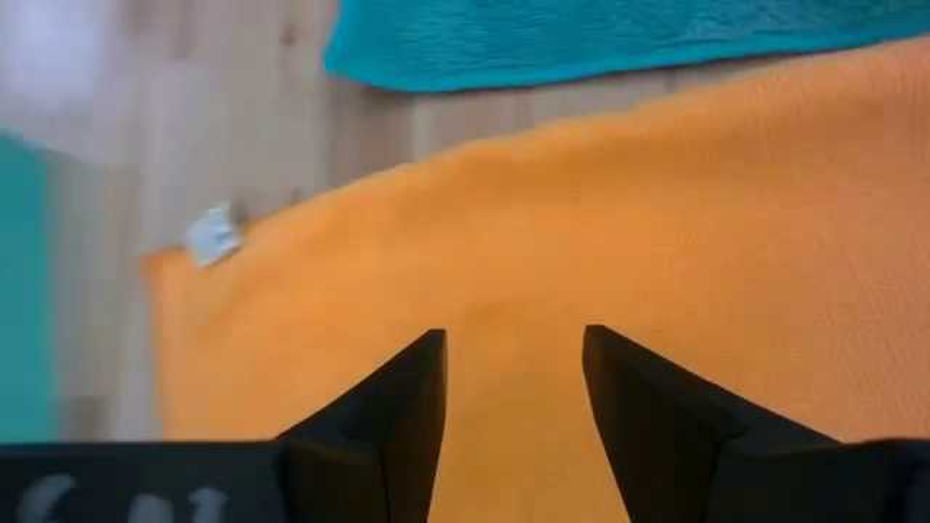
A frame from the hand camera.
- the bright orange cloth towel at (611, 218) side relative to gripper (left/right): right
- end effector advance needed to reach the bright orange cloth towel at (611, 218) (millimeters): 49
